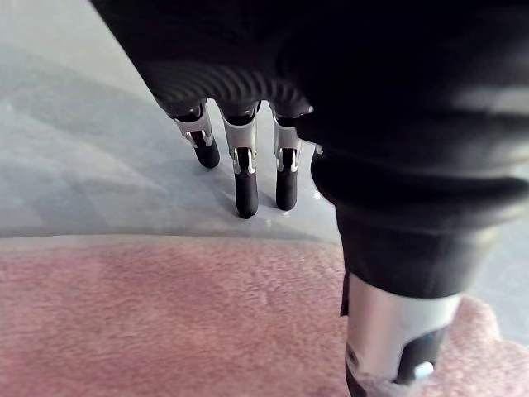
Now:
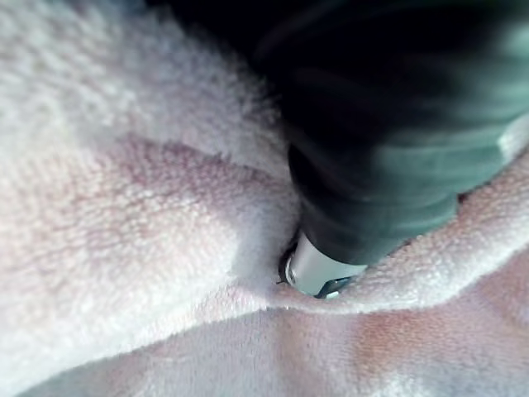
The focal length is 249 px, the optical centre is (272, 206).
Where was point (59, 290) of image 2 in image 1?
out of view
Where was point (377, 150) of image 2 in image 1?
moved
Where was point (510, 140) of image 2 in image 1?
out of view
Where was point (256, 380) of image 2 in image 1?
out of view
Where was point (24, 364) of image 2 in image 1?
out of view
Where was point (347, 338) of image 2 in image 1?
out of view
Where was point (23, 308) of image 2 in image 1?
out of view
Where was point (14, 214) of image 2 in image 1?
out of view
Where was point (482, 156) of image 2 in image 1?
out of view
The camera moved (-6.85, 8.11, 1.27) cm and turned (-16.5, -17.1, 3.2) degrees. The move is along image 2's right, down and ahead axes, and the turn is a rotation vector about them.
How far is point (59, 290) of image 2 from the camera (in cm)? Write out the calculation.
Same point in image 1: out of view, so can't triangulate
Estimated depth ≈ 7.2 cm
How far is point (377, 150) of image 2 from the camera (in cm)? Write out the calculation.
Same point in image 1: it moved, so can't triangulate
Estimated depth ≈ 5.2 cm
